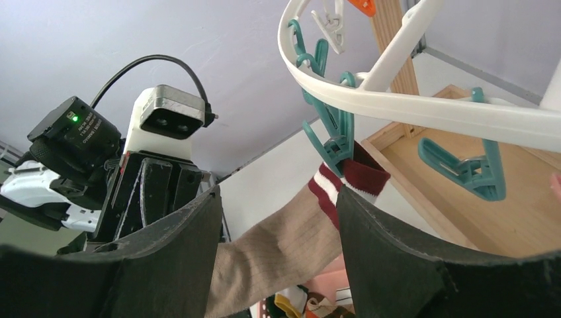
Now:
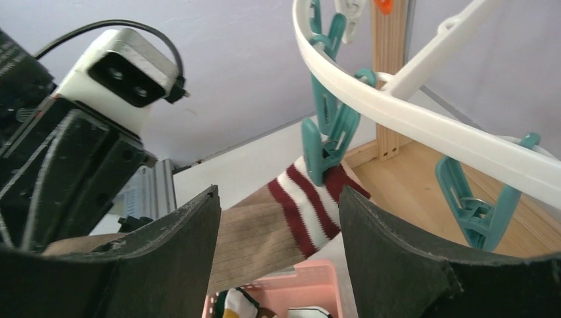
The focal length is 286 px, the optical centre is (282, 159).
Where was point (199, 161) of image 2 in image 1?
[238, 169]
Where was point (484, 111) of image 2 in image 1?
[513, 68]
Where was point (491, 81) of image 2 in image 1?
[514, 35]
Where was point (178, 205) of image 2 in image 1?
[225, 211]
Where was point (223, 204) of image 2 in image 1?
[265, 203]
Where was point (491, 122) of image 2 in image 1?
[523, 77]
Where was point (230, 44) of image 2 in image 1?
[246, 57]
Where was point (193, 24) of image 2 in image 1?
[211, 46]
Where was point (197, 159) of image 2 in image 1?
[236, 167]
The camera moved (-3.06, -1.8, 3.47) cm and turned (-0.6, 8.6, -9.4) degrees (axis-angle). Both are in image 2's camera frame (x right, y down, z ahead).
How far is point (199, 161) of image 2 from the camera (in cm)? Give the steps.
Same point in image 1: (238, 169)
Lens distortion: small
Without the rotation = (238, 169) rotated by (0.6, -8.6, 9.4) degrees = (192, 155)
Shift in x = 192 - 199 = -7 px, too small to triangulate
Depth ≈ 83.3 cm
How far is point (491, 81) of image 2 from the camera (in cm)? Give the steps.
Same point in image 1: (514, 35)
Lens distortion: small
Without the rotation = (514, 35) rotated by (0.6, -8.6, 9.4) degrees = (466, 77)
Shift in x = 466 - 491 = -25 px
Pixels from centre = 466 - 282 = 184 px
Depth = (focal length * move right - pixels from centre * move ahead) / shift = (286 * (-3.06) - 184 * 3.47) / (-25) = (-875.16 - 638.48) / (-25) = -1513.64 / (-25) = 60.5 cm
